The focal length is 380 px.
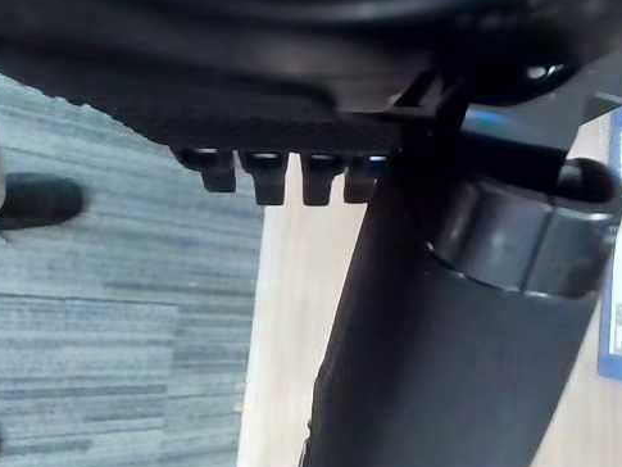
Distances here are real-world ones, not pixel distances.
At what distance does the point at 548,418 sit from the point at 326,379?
3.3cm

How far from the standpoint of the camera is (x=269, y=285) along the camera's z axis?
2.053ft

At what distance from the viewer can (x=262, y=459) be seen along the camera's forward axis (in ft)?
1.93

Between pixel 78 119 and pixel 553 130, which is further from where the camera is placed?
pixel 78 119

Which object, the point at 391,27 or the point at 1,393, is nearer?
the point at 391,27

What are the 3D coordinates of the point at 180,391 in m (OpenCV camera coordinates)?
(-0.202, 0.244, 0.586)

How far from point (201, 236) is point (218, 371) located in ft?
0.72

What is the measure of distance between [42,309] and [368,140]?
23.12 inches

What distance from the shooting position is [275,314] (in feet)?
2.00

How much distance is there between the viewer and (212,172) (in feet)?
0.41

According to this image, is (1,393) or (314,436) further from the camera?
(1,393)

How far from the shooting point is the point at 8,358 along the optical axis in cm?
49.9

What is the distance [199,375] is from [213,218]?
0.25 m

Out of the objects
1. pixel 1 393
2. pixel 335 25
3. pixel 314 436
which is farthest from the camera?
pixel 1 393

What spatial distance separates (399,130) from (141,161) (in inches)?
23.44

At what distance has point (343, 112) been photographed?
6.1cm

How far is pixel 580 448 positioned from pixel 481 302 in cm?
33.1

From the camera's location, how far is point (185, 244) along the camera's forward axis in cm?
60.8

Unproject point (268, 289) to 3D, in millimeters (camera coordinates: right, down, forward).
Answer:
(-70, 92, 627)

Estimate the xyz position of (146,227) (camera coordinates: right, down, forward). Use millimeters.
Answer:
(-245, -8, 586)

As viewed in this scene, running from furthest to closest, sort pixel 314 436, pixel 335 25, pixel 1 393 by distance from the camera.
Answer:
pixel 1 393, pixel 314 436, pixel 335 25

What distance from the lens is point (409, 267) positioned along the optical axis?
0.05 meters

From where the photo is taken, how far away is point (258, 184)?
13.4 centimetres
